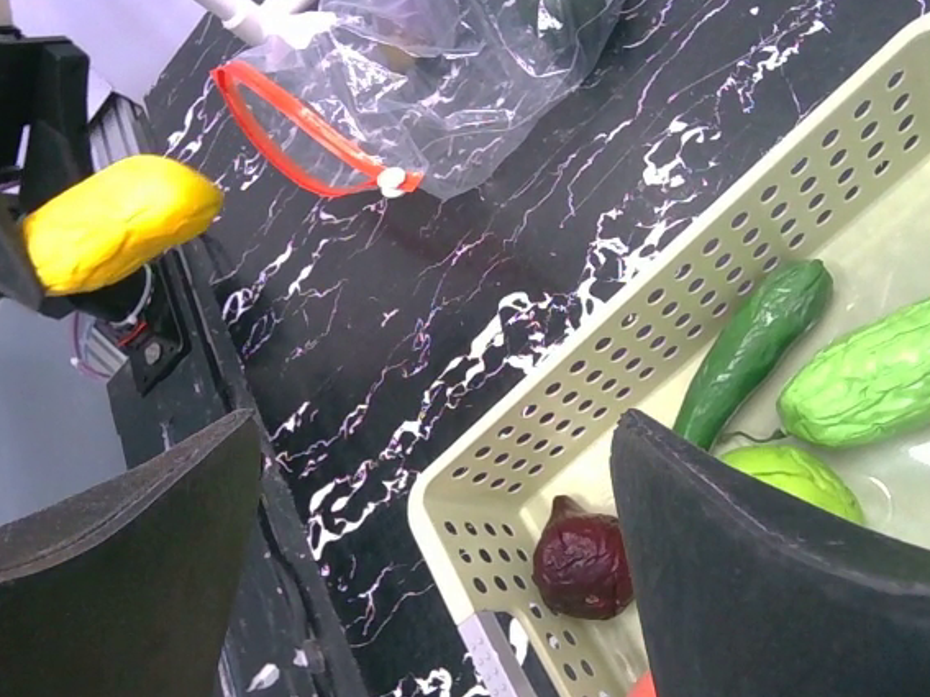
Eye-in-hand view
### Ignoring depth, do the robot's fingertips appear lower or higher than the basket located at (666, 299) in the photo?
Lower.

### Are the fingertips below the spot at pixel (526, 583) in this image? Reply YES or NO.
NO.

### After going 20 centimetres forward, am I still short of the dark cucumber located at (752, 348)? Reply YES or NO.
NO.

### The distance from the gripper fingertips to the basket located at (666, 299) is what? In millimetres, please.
About 183 millimetres.

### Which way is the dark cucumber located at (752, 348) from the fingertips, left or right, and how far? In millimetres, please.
137 millimetres to the right.

